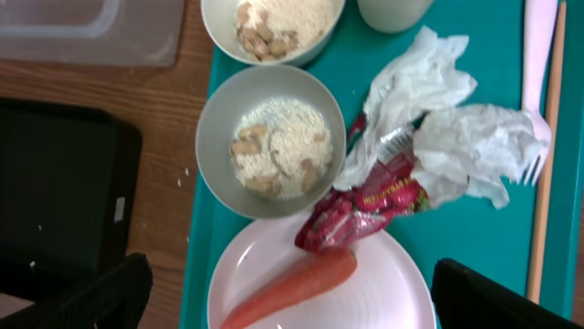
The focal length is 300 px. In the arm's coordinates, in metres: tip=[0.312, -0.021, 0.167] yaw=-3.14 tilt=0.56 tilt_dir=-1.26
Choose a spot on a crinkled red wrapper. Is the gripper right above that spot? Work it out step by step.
Crinkled red wrapper: pixel (353, 213)
Where the gripper would land: (320, 226)
Error right in the picture ~ 0.021 m
Error up in the picture ~ 0.009 m
Picture right, in the arm's axes = (cos(yaw), sin(yaw)) = (cos(-3.14), sin(-3.14)) = (-1.000, -0.002)
Picture up, in the arm's axes = (-sin(yaw), cos(yaw)) = (0.002, -1.000)
Move = error right * picture right + error up * picture up = 0.021 * (-1.000, -0.002) + 0.009 * (0.002, -1.000) = (-0.021, -0.009) m
New position = tip + move = (0.312, -0.021) + (-0.021, -0.009) = (0.291, -0.030) m
Distance to move = sqrt((-0.021)**2 + (-0.009)**2) = 0.023 m
Lined up (within 0.02 m)? 0.023 >= 0.02, so no
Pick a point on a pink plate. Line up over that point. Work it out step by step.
Pink plate: pixel (381, 300)
Where the gripper would land: (320, 226)
Error right in the picture ~ 0.046 m
Error up in the picture ~ -0.066 m
Picture right, in the arm's axes = (cos(yaw), sin(yaw)) = (cos(-3.14), sin(-3.14)) = (-1.000, -0.002)
Picture up, in the arm's axes = (-sin(yaw), cos(yaw)) = (0.002, -1.000)
Move = error right * picture right + error up * picture up = 0.046 * (-1.000, -0.002) + (-0.066) * (0.002, -1.000) = (-0.046, 0.066) m
New position = tip + move = (0.312, -0.021) + (-0.046, 0.066) = (0.266, 0.045) m
Distance to move = sqrt((-0.046)**2 + 0.066**2) = 0.080 m
Lined up before moving (within 0.02 m)? 0.080 >= 0.02, so no
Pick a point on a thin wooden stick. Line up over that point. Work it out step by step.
Thin wooden stick: pixel (554, 85)
Where the gripper would land: (320, 226)
Error right in the picture ~ 0.175 m
Error up in the picture ~ 0.108 m
Picture right, in the arm's axes = (cos(yaw), sin(yaw)) = (cos(-3.14), sin(-3.14)) = (-1.000, -0.002)
Picture up, in the arm's axes = (-sin(yaw), cos(yaw)) = (0.002, -1.000)
Move = error right * picture right + error up * picture up = 0.175 * (-1.000, -0.002) + 0.108 * (0.002, -1.000) = (-0.175, -0.108) m
New position = tip + move = (0.312, -0.021) + (-0.175, -0.108) = (0.137, -0.129) m
Distance to move = sqrt((-0.175)**2 + (-0.108)**2) = 0.206 m
Lined up before moving (within 0.02 m)? 0.206 >= 0.02, so no
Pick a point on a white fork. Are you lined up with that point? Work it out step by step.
White fork: pixel (542, 36)
Where the gripper would land: (320, 226)
Error right in the picture ~ 0.167 m
Error up in the picture ~ 0.146 m
Picture right, in the arm's axes = (cos(yaw), sin(yaw)) = (cos(-3.14), sin(-3.14)) = (-1.000, -0.002)
Picture up, in the arm's axes = (-sin(yaw), cos(yaw)) = (0.002, -1.000)
Move = error right * picture right + error up * picture up = 0.167 * (-1.000, -0.002) + 0.146 * (0.002, -1.000) = (-0.167, -0.146) m
New position = tip + move = (0.312, -0.021) + (-0.167, -0.146) = (0.145, -0.167) m
Distance to move = sqrt((-0.167)**2 + (-0.146)**2) = 0.222 m
Lined up (within 0.02 m)? 0.222 >= 0.02, so no
